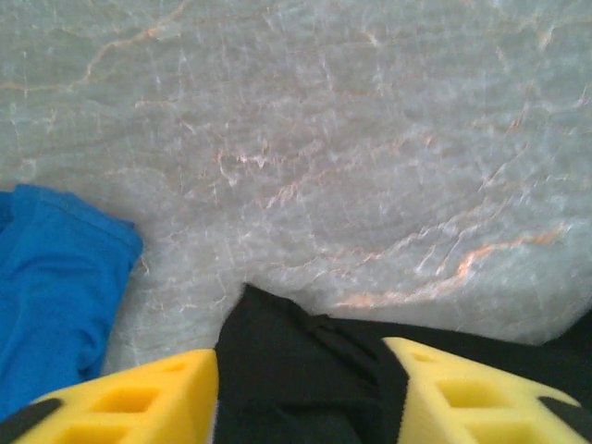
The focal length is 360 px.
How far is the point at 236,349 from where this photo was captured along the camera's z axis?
20.8cm

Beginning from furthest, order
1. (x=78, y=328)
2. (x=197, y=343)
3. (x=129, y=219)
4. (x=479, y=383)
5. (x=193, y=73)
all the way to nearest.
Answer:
(x=193, y=73) → (x=129, y=219) → (x=197, y=343) → (x=78, y=328) → (x=479, y=383)

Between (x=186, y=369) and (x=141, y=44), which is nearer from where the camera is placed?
(x=186, y=369)

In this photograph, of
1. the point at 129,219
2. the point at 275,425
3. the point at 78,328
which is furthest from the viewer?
the point at 129,219

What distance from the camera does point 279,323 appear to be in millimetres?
211

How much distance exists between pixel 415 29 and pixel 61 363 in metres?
0.349

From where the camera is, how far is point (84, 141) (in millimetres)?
278

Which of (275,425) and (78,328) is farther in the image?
(78,328)

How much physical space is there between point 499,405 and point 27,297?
0.251m

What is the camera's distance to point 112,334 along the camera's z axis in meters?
0.245

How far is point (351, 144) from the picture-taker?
0.272m

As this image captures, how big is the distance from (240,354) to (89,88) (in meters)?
0.240

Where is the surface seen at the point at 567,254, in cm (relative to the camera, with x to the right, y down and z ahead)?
(19.2, 2.2, 25.1)

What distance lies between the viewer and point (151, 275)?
0.253 meters

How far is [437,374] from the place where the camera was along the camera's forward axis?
0.064m

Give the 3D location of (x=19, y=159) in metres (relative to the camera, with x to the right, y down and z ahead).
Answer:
(-0.208, -0.048, 0.276)

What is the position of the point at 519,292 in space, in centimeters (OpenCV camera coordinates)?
(15.5, 4.8, 24.5)

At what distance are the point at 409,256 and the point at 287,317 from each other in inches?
3.81

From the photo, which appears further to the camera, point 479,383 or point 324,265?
point 324,265

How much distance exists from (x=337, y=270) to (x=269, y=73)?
0.163 metres

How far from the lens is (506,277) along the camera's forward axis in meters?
0.248

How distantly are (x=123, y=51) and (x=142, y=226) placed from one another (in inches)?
5.90

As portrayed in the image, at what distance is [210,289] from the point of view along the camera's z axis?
9.86 inches
